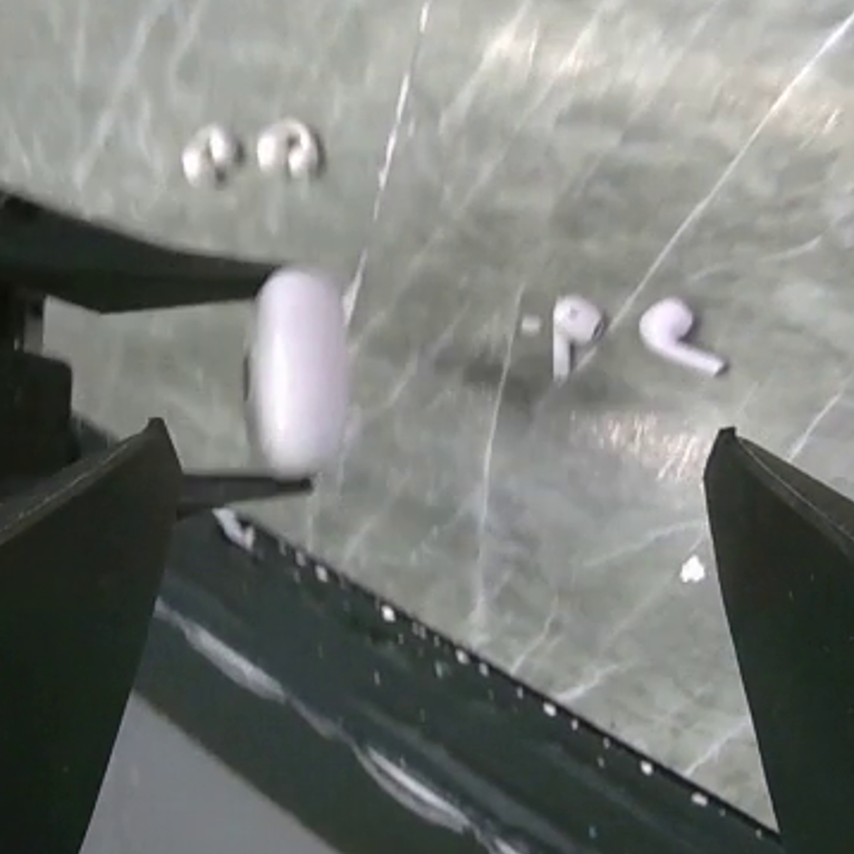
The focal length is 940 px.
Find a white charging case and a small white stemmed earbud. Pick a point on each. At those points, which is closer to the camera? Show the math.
White charging case: at (296, 349), depth ≈ 24.2 cm
Small white stemmed earbud: at (669, 320), depth ≈ 32.0 cm
Depths: 24.2 < 32.0
Closer to the camera: white charging case
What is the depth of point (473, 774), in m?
0.375
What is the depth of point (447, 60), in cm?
37.5
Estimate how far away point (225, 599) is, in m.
0.446
